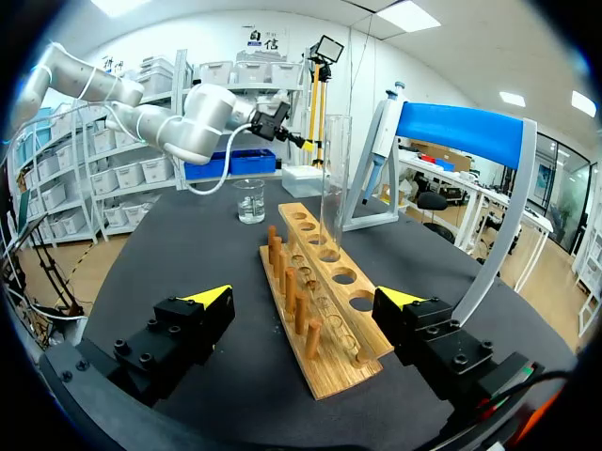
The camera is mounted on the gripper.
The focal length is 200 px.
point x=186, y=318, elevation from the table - 13.7 cm
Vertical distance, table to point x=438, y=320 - 13.9 cm
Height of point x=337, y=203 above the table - 13.9 cm
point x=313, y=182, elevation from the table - 4.0 cm
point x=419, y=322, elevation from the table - 14.0 cm
